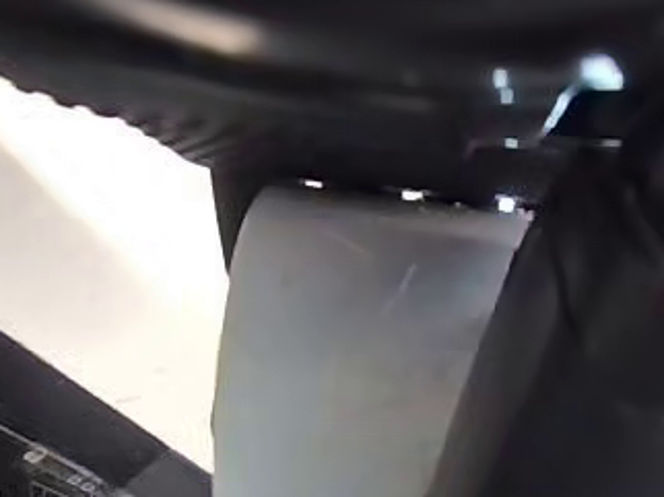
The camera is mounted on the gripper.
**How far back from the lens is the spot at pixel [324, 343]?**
~8.1 cm

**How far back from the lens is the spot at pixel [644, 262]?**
~4.7 cm

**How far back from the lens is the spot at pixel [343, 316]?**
~8.1 cm

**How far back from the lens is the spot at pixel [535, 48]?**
~4.9 cm

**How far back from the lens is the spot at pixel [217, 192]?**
~10.2 cm

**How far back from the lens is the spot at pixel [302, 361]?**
~8.1 cm

